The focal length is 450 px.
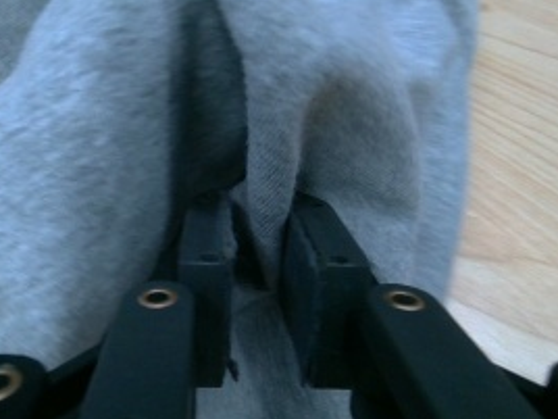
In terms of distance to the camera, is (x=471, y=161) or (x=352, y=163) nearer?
(x=352, y=163)

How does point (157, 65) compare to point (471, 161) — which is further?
point (471, 161)

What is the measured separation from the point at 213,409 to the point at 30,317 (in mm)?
44

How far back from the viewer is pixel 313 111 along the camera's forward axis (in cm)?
9.8

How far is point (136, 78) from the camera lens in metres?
0.086

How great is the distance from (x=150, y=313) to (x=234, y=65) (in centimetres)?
5.7

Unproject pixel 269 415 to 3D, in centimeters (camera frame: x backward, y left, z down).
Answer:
(-9.9, 0.2, 4.5)

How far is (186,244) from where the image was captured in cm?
8.3

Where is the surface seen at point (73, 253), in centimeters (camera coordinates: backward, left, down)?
(-8.5, 4.1, 0.9)

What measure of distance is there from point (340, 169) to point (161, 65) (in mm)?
46

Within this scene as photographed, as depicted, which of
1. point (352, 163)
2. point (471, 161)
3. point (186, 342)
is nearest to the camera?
point (186, 342)

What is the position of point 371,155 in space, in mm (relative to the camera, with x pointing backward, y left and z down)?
(-105, -20, -12)

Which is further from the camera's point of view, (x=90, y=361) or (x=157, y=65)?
(x=157, y=65)

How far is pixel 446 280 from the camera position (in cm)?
13.7

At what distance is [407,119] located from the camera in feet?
0.350

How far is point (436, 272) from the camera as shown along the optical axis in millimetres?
133

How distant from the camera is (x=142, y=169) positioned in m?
0.091

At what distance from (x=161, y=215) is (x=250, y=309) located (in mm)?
32

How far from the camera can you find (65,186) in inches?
3.25

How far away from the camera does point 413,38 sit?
0.506ft

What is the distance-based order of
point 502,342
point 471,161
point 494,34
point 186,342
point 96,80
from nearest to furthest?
1. point 186,342
2. point 96,80
3. point 502,342
4. point 471,161
5. point 494,34

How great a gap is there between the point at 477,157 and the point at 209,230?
11.1 centimetres
